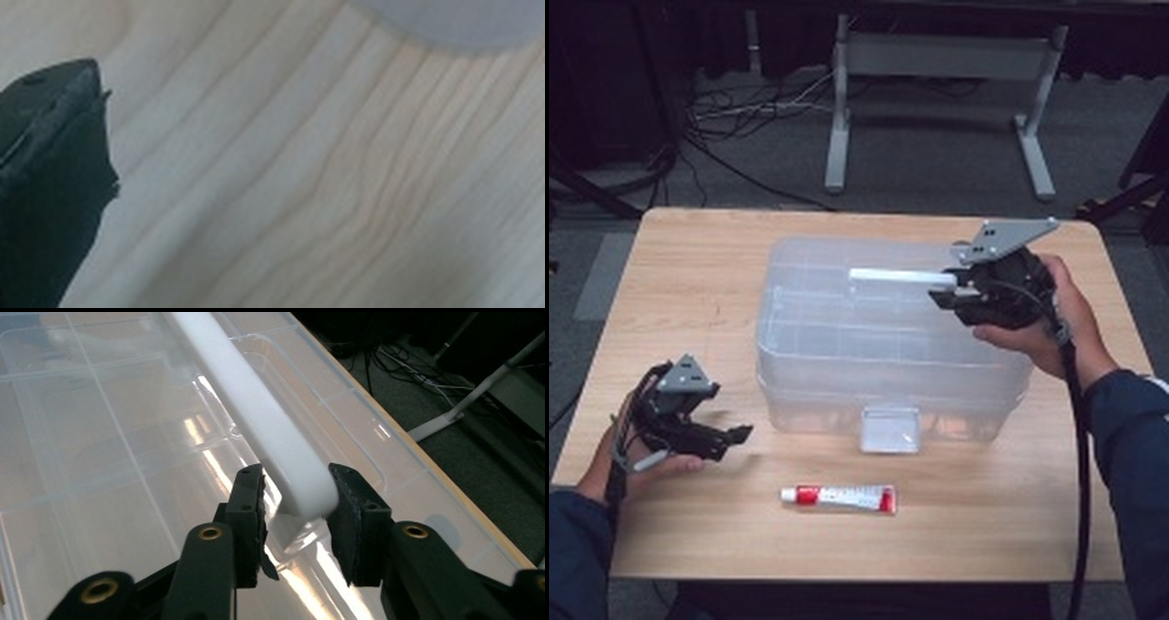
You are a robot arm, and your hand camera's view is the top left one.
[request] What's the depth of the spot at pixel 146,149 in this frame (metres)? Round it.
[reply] 0.13m
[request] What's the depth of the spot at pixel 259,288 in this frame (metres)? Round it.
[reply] 0.12m
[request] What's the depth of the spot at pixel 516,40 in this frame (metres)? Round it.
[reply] 0.14m
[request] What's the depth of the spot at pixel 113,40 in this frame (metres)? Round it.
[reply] 0.14m
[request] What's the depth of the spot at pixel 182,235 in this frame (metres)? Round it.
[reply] 0.12m
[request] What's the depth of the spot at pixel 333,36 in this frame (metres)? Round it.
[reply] 0.14m
